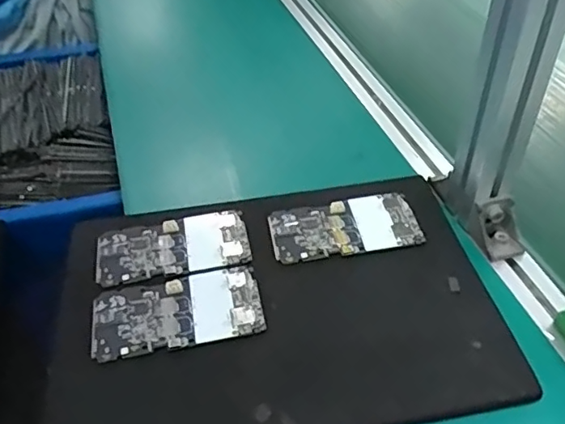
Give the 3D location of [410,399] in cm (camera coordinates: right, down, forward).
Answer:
(8.9, 13.0, 38.6)

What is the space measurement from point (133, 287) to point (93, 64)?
0.566 m

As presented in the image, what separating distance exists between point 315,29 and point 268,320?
60.8 cm

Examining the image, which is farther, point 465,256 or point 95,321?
point 465,256

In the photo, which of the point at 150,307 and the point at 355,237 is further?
the point at 355,237

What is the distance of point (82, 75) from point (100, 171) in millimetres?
243

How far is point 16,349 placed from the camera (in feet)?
1.651

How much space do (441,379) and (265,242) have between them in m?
0.191

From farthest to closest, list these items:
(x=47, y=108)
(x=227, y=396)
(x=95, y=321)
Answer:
(x=47, y=108) → (x=95, y=321) → (x=227, y=396)

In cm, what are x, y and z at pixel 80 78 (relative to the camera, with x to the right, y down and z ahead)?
(-33.2, -21.9, 91.2)

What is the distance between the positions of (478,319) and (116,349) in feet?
0.919

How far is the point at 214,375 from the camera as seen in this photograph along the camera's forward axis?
404mm

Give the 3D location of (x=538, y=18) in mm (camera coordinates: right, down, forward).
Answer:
(176, -133, 381)

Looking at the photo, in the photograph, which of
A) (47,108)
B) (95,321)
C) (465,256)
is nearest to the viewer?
(95,321)

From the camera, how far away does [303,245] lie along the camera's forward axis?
49.7 cm

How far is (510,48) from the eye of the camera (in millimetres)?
399

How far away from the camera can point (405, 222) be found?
1.666 feet

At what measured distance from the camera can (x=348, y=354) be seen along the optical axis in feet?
1.314

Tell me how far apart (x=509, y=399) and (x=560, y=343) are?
70 mm

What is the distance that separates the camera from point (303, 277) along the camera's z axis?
475 millimetres

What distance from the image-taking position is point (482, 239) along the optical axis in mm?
504

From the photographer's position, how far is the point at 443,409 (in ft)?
1.270
